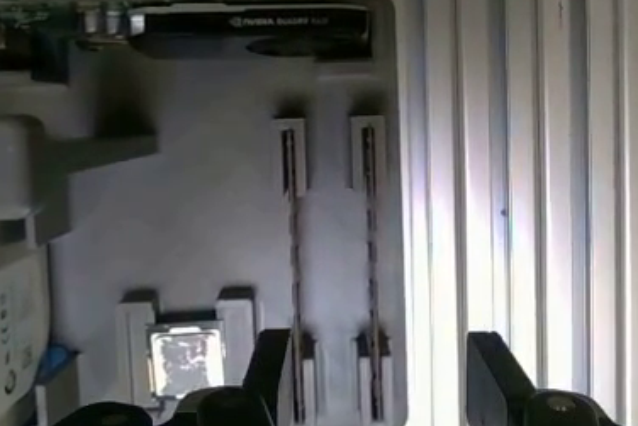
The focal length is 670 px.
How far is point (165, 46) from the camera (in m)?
0.26
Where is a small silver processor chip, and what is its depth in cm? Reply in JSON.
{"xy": [189, 360], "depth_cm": 31.6}
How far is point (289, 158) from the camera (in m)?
0.30
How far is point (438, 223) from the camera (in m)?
0.33
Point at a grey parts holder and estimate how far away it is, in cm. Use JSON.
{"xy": [216, 187], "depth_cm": 32.1}
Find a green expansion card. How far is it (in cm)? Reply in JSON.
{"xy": [148, 31], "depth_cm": 24.4}
